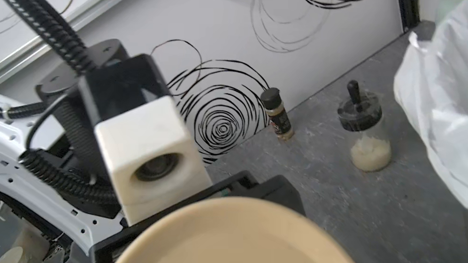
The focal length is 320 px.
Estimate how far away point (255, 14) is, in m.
0.705
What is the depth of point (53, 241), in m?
0.828
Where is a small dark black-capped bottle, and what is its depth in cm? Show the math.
Pixel: (269, 97)
Endpoints: (267, 88), (285, 139)
Size in the image = sqrt((285 - 267)^2 + (139 - 88)^2) = 54 px
Real size ≈ 11.3 cm
Depth = focal length * real size / size in the image = 320 * 11.3 / 54 = 67.0 cm
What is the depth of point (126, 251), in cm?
8.2
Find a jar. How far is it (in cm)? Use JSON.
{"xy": [360, 112], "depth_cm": 46.8}
